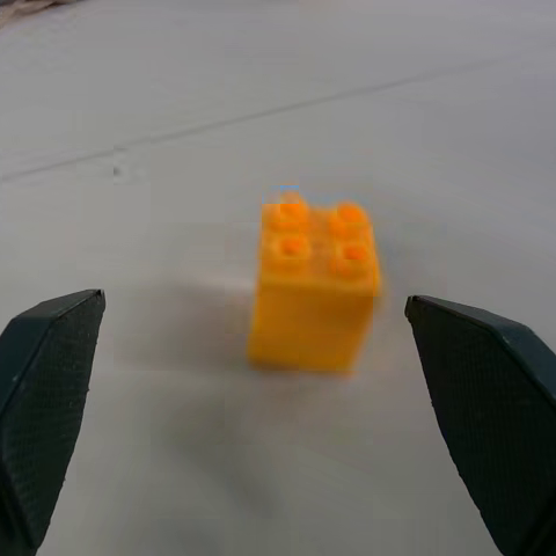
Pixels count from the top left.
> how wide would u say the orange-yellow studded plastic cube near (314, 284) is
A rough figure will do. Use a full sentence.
In reality, the orange-yellow studded plastic cube near (314, 284) is 0.03 m wide.
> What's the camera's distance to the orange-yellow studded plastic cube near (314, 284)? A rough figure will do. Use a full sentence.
From where the picture was taken, the orange-yellow studded plastic cube near (314, 284) is about 0.12 m away.
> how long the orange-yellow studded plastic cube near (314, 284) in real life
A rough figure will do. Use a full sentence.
The estimated length of the orange-yellow studded plastic cube near (314, 284) is 0.05 m.
